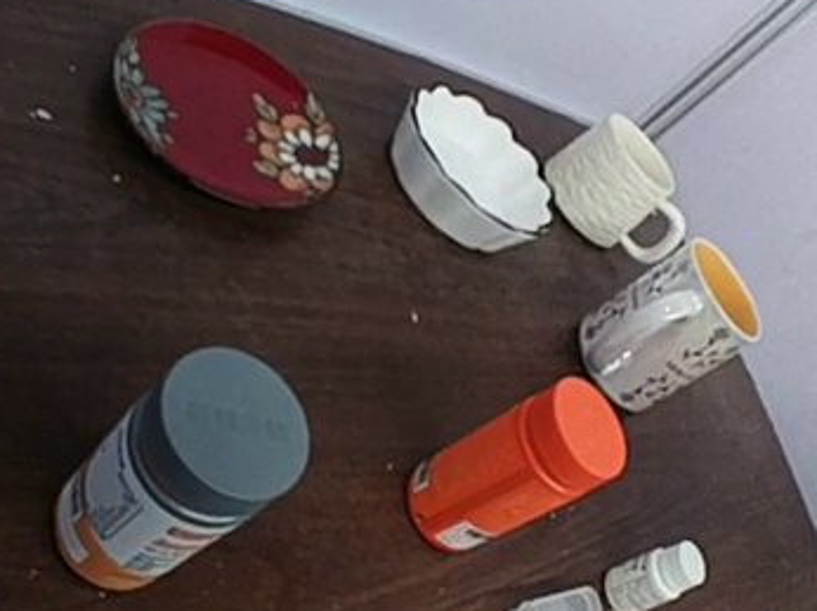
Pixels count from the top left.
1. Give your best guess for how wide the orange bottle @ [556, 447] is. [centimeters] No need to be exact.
5
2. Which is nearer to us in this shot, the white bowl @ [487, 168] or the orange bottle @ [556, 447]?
orange bottle
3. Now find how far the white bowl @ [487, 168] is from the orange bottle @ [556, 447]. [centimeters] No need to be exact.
33
